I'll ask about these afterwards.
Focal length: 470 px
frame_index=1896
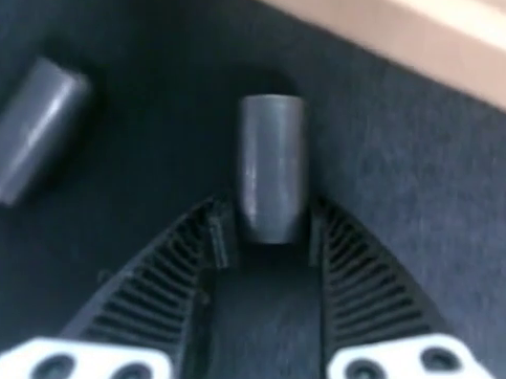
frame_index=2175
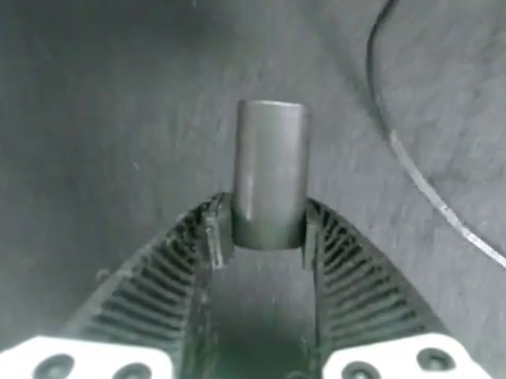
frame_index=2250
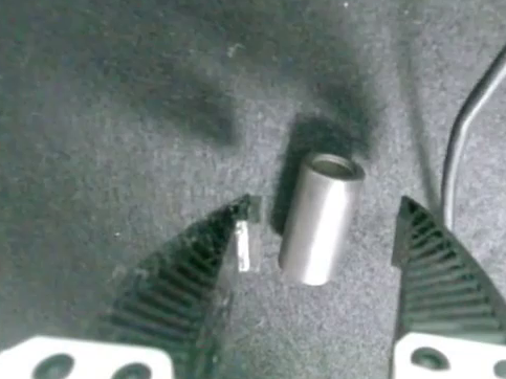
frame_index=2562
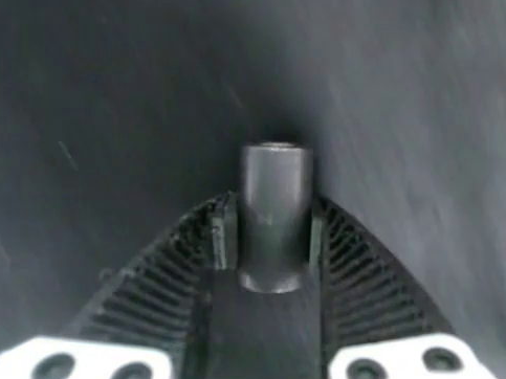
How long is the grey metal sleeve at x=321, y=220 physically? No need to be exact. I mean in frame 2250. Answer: 2 inches.
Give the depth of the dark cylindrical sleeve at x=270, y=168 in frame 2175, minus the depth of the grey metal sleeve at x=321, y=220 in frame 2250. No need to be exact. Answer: -2 inches.
